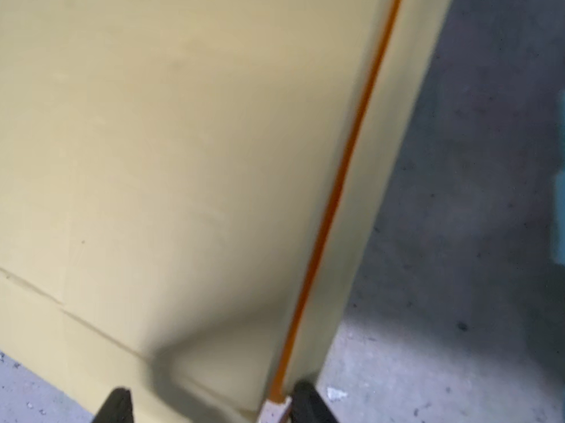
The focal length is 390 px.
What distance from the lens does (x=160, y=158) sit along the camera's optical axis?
0.085m

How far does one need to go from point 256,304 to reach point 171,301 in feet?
0.071

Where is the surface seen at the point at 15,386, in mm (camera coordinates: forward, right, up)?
(182, -139, -86)

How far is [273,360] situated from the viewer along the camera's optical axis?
0.089m

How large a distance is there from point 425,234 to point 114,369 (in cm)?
9.6

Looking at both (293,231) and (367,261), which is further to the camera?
(367,261)

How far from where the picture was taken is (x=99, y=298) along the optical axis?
0.097 metres

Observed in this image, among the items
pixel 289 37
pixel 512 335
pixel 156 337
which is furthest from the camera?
pixel 512 335

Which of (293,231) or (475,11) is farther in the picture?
(475,11)

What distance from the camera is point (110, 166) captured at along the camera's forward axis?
0.089 metres

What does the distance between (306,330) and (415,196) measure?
5.4cm

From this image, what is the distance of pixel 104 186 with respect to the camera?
0.297 ft

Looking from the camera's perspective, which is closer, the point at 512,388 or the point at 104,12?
the point at 104,12

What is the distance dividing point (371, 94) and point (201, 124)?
0.034 meters

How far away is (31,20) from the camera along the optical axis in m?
0.087

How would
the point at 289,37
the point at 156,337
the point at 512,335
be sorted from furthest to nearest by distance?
the point at 512,335, the point at 156,337, the point at 289,37

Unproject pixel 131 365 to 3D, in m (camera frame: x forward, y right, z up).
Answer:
(0.099, -0.041, -0.038)

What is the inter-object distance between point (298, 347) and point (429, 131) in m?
0.068

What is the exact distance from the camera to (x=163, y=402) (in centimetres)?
9.9

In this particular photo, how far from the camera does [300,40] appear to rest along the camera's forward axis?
0.073 meters

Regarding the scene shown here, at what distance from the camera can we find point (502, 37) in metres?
0.111

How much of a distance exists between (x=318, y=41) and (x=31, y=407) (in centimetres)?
21.3

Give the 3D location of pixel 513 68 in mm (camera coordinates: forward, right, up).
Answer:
(112, 58, 35)
